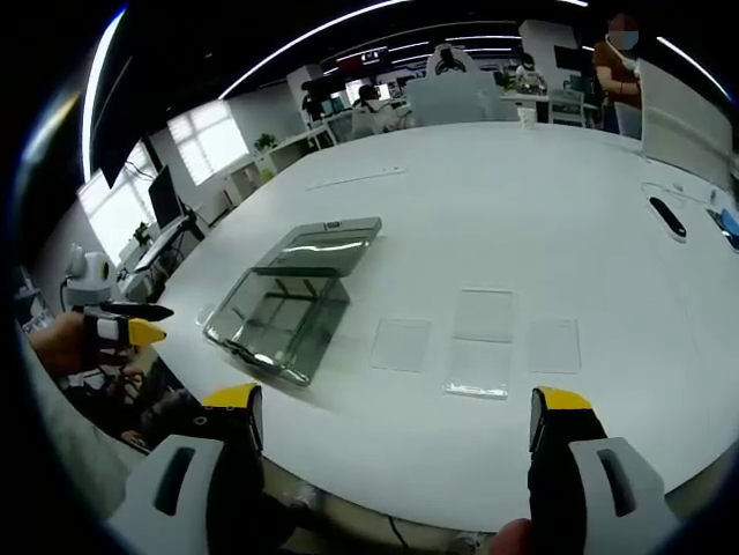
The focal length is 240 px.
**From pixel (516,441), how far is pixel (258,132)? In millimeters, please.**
5913 millimeters

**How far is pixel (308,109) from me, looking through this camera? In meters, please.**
3.434 meters

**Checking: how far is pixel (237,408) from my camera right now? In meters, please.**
0.074 meters

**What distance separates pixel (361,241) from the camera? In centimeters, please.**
32.6 centimeters

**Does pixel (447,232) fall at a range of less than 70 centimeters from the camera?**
Yes

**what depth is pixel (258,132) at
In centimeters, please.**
399.7 centimeters

